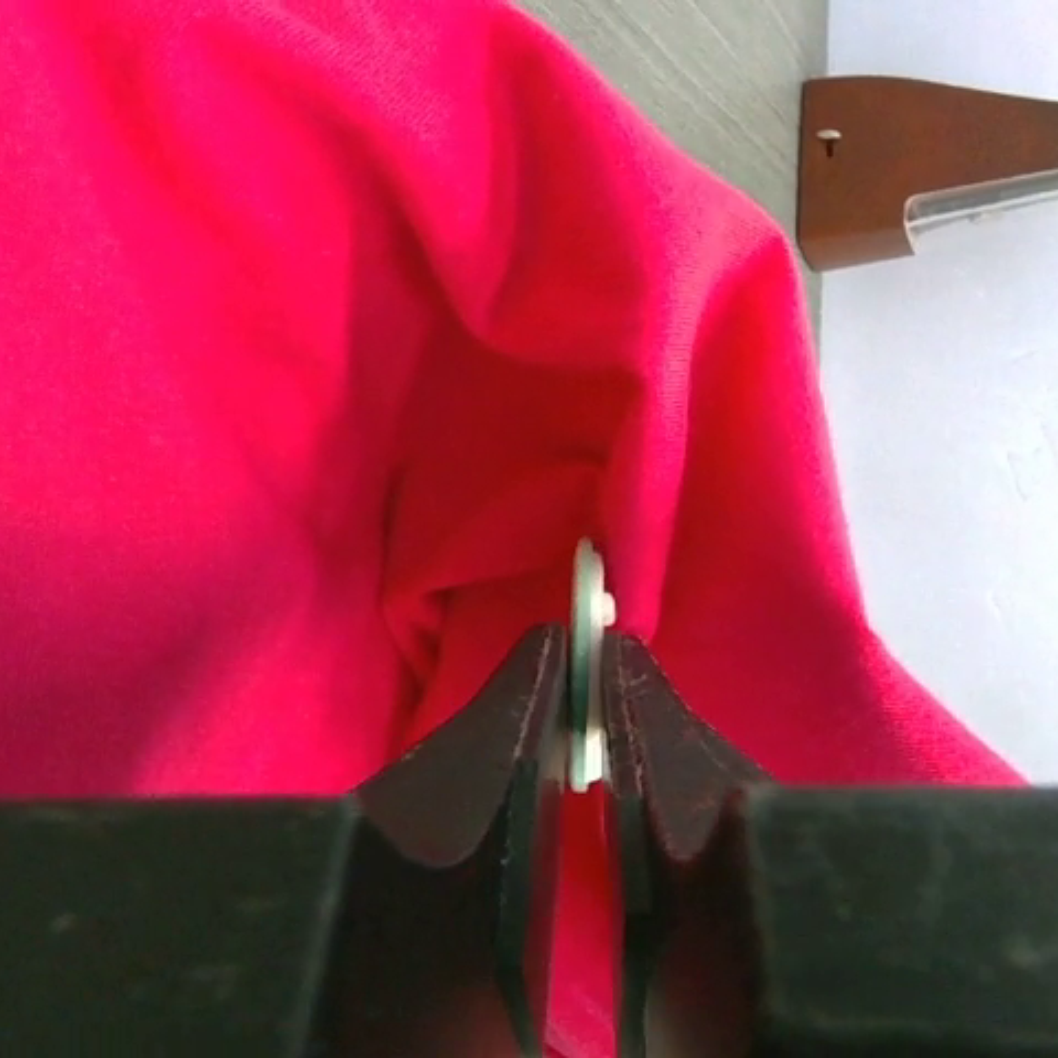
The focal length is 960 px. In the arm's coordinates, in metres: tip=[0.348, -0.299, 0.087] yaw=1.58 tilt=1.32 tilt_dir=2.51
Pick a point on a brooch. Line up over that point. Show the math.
Brooch: at (587, 591)
Where the gripper would land: (280, 634)
Offset right in the image: about -0.003 m
Offset up in the image: about 0.010 m
Image right, in the arm's axes = (cos(yaw), sin(yaw)) = (cos(1.58), sin(1.58)) = (-0.009, 1.000)
Image up, in the arm's axes = (-sin(yaw), cos(yaw)) = (-1.000, -0.009)
Move = offset right * image right + offset up * image up = -0.003 * (-0.009, 1.000) + 0.010 * (-1.000, -0.009) = (-0.010, -0.003) m
Goal = tip + move = (0.348, -0.299) + (-0.010, -0.003) = (0.338, -0.302) m
Length of the move = sqrt((-0.010)^2 + (-0.003)^2) = 0.010 m
Lined up before moving (within 0.02 m)? 0.010 < 0.02, so yes
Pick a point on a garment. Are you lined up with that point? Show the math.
Garment: at (102, 375)
Where the gripper would land: (280, 634)
Offset right in the image: about -0.038 m
Offset up in the image: about 0.041 m
Image right, in the arm's axes = (cos(yaw), sin(yaw)) = (cos(1.58), sin(1.58)) = (-0.009, 1.000)
Image up, in the arm's axes = (-sin(yaw), cos(yaw)) = (-1.000, -0.009)
Move = offset right * image right + offset up * image up = -0.038 * (-0.009, 1.000) + 0.041 * (-1.000, -0.009) = (-0.041, -0.038) m
Goal = tip + move = (0.348, -0.299) + (-0.041, -0.038) = (0.307, -0.337) m
Length of the move = sqrt((-0.041)^2 + (-0.038)^2) = 0.056 m
Lined up (within 0.02 m)? 0.056 >= 0.02, so no
